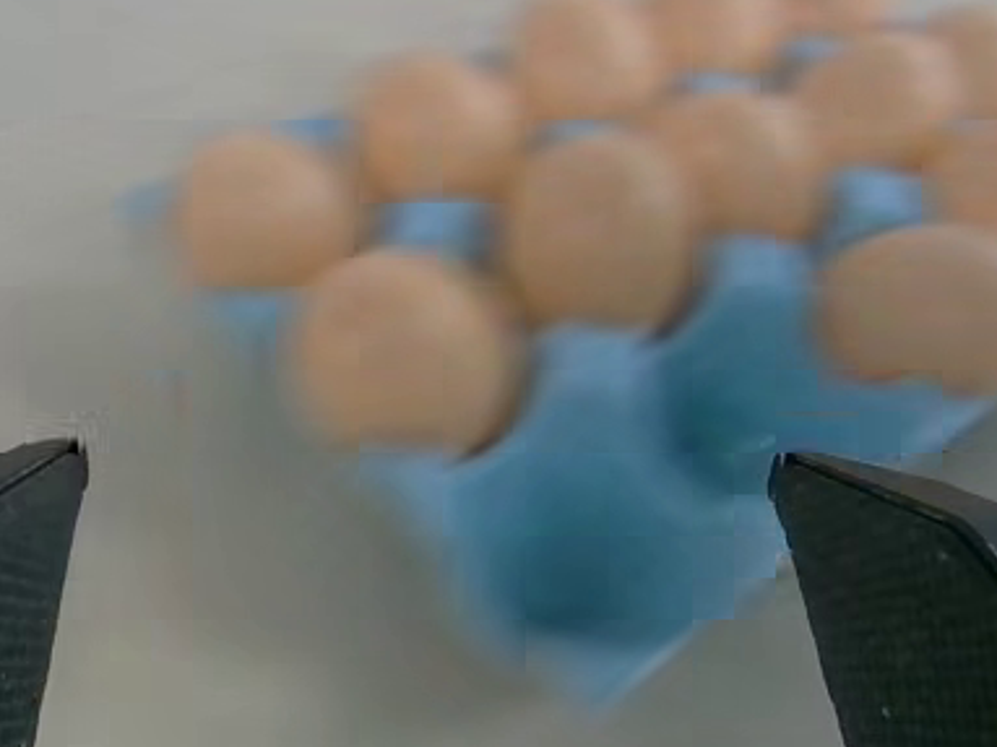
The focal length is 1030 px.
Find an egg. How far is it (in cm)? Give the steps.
Location: (269, 214)
Endpoints: (175, 209), (363, 209)
Apparent size = 363 - 175 = 188 px
Real size ≈ 3.8 cm
Distance from the camera = focal length · real size / apparent size = 1030 · 3.8 / 188 = 20.8 cm
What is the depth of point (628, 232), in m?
0.196
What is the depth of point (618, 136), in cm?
19.9
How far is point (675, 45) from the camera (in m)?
0.251
